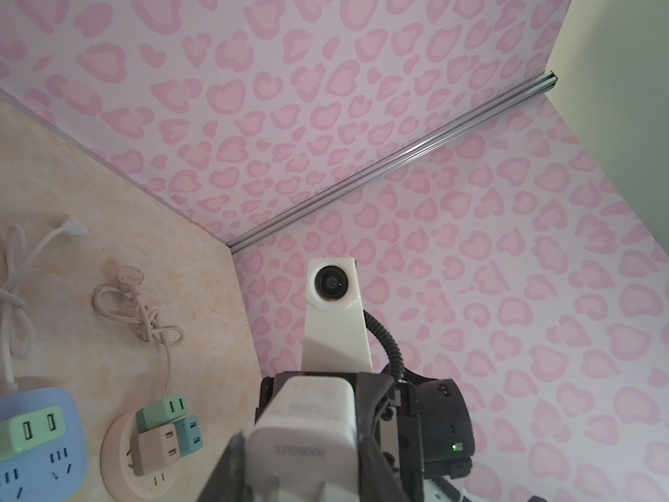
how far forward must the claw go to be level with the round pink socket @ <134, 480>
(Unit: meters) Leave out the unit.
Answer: 0.162
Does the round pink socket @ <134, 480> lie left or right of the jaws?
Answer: left
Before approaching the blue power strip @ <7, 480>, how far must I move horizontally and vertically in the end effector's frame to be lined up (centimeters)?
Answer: 23.8 left, 17.0 down
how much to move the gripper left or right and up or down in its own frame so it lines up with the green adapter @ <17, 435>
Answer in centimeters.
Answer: 20.9 left, 11.8 down
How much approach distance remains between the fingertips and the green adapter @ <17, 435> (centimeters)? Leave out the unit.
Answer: 10.2
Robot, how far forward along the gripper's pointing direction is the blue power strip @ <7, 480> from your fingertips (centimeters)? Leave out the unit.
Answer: 10.2
